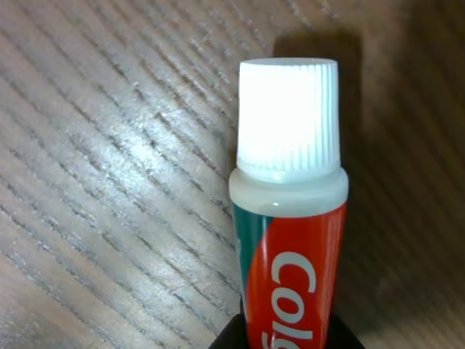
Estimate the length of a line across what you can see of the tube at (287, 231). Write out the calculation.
True size ≈ 1.9 cm
Opposite edges: (237, 231), (341, 231)
Size in pixels = 341 - 237 = 104 px
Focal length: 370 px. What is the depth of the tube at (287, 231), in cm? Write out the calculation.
Depth = focal length × true size / size in pixels = 370 × 1.9 / 104 = 6.8 cm
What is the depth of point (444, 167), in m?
0.079
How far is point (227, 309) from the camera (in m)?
0.096
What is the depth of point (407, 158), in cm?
7.9
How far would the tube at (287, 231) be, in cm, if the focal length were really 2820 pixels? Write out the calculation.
Depth = focal length × true size / size in pixels = 2820 × 1.9 / 104 = 51.5 cm
